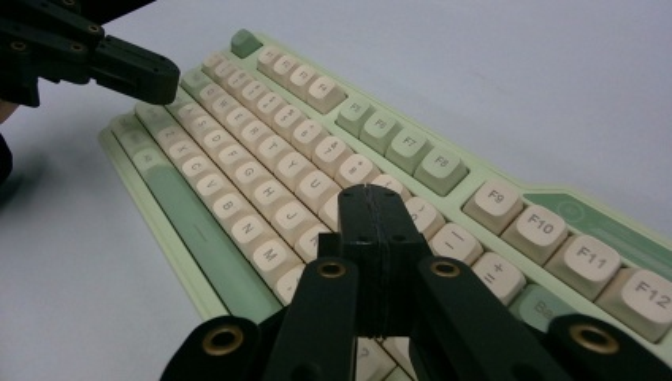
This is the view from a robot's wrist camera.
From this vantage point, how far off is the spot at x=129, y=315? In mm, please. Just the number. 176
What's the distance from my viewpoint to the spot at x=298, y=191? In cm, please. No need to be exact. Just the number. 17
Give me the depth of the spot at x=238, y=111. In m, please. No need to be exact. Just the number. 0.21
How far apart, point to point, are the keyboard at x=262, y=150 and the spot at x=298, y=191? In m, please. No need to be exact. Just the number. 0.04
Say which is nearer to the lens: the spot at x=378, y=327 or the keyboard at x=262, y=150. spot at x=378, y=327
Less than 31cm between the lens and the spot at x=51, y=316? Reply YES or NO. YES
